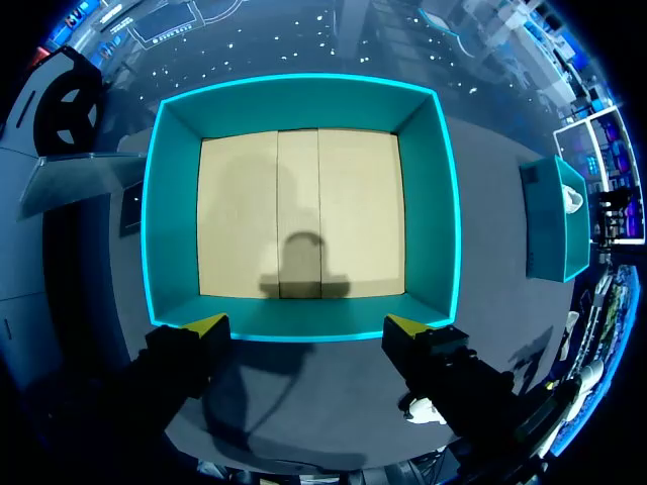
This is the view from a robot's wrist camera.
> Identify the one closer to the camera: the spot at (x=412, y=99) or the spot at (x=434, y=333).
The spot at (x=434, y=333), by the look of it.
> Identify the one closer to the camera: the spot at (x=375, y=81) or the spot at (x=223, y=291).
The spot at (x=375, y=81), by the look of it.
> Identify the one closer to the camera: the spot at (x=353, y=91) or the spot at (x=189, y=162).
The spot at (x=353, y=91), by the look of it.
> Measure how far the spot at (x=375, y=81) and the spot at (x=412, y=99) are from each other.
I'd say 6.3 cm.
